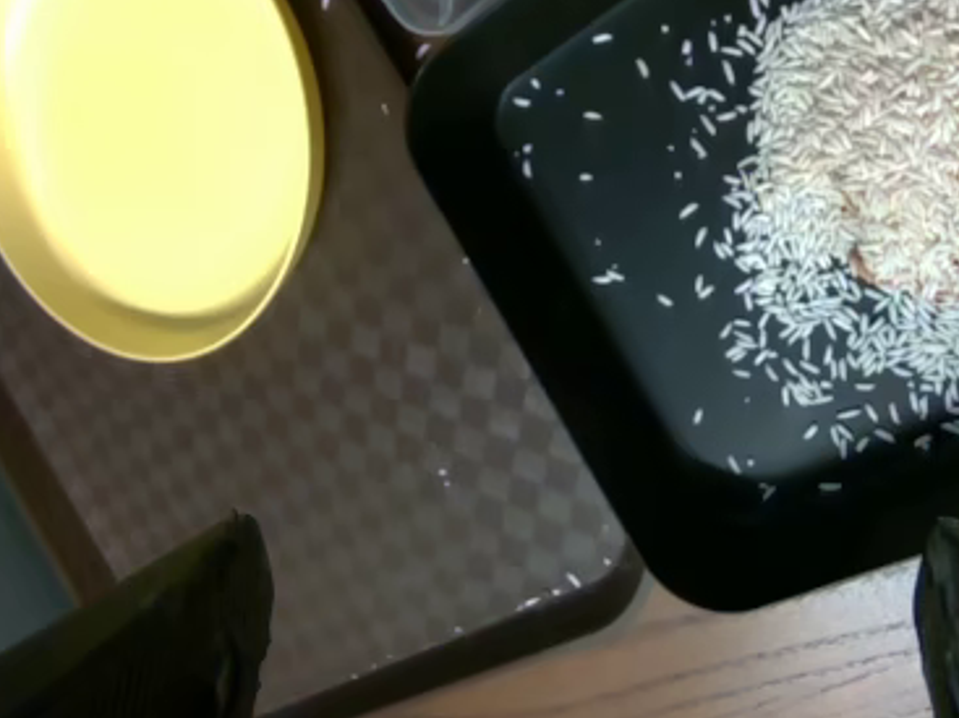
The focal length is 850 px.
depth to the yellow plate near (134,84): 0.337 m
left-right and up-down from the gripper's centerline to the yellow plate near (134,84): Left: 0.181 m, up: 0.003 m
